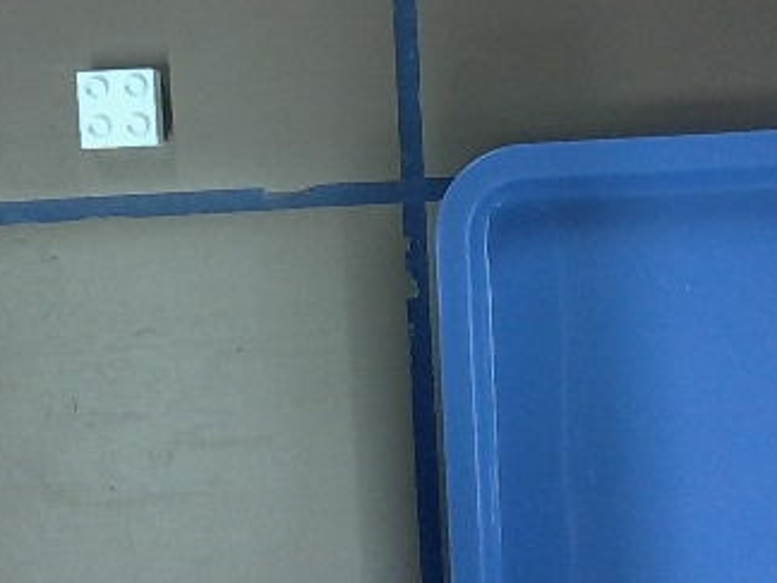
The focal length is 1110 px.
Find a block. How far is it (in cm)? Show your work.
Location: (123, 106)
Edge pixels: (78, 111), (169, 105)
Apparent size = sqrt((169 - 78)^2 + (111 - 105)^2) = 91 px
Physical size: about 3.9 cm
Depth = focal length * physical size / apparent size = 1110 * 3.9 / 91 = 47.6 cm
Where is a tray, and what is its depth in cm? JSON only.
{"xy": [766, 440], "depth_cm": 48.2}
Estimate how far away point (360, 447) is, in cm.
49.0
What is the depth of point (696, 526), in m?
0.485
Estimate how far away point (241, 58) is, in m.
0.477
